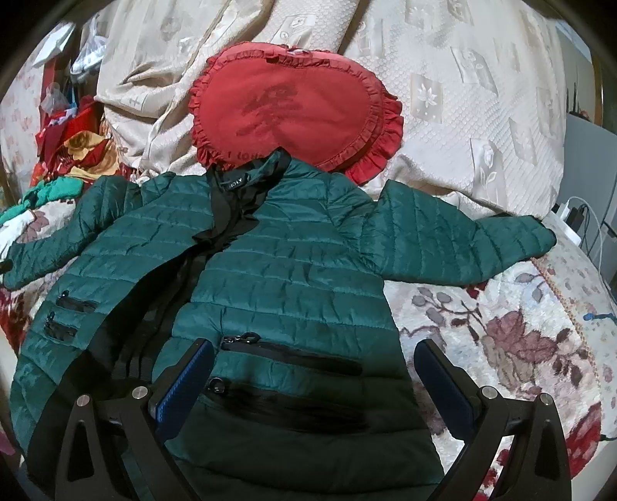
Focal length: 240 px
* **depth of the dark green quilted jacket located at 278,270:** 10.1 inches
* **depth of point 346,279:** 10.3 inches
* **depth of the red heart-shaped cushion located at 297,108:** 14.1 inches
